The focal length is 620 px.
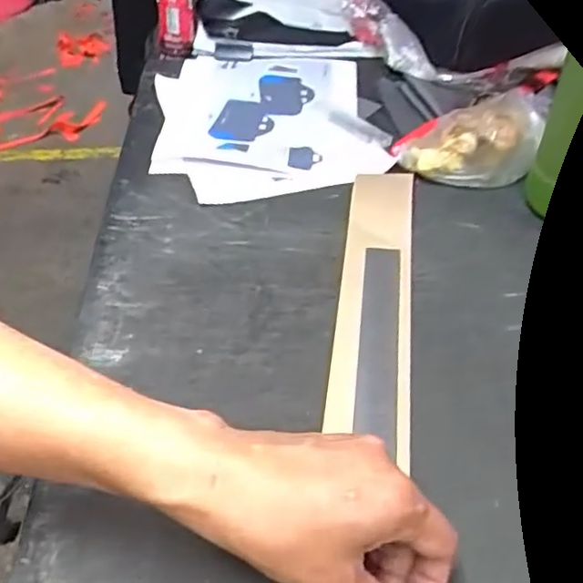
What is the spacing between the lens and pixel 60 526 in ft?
1.183

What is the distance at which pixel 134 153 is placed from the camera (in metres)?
0.645

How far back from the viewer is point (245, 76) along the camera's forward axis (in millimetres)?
799

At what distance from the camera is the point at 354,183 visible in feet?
2.107

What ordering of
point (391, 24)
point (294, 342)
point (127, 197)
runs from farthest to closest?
point (391, 24) > point (127, 197) > point (294, 342)

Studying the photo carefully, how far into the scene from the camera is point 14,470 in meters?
0.277

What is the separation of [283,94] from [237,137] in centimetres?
12.2

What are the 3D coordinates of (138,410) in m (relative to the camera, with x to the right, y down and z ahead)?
(-0.071, 0.055, 0.284)

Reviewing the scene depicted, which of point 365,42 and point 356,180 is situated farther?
point 365,42

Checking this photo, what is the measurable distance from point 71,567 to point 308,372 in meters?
0.199

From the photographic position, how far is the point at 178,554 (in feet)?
1.159

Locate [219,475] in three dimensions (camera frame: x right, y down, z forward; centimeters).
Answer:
(-3.2, 8.1, 26.9)

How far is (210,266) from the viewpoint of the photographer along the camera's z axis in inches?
21.11

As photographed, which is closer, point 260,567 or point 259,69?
point 260,567

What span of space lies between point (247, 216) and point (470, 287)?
21.6 cm

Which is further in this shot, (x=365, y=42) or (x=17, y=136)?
(x=17, y=136)

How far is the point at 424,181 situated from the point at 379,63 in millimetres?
289

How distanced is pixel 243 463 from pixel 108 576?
132 mm

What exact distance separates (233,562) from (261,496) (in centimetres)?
10.5

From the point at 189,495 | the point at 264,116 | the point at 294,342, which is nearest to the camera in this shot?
the point at 189,495

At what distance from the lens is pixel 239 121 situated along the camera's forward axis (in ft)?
2.338

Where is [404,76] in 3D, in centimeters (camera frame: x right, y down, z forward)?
(14.5, -27.6, 79.3)

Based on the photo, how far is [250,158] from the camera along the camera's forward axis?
65.2cm
